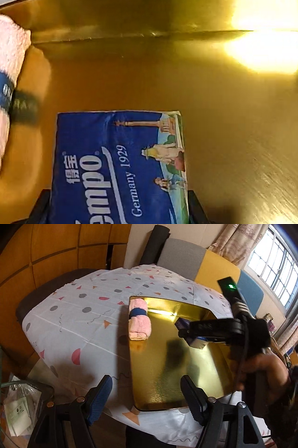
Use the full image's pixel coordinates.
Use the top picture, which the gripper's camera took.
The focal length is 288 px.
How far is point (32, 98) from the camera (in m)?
0.203
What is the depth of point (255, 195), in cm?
13.9
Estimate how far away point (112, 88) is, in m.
0.188
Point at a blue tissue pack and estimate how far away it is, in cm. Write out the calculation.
Pixel: (116, 201)
Edges: (49, 204), (186, 202)
Size in the image = sqrt((186 - 49)**2 + (204 - 202)**2) = 137 px
Actual size ~ 4.8 cm
Distance from the camera = focal length * actual size / size in the image = 288 * 4.8 / 137 = 10.1 cm
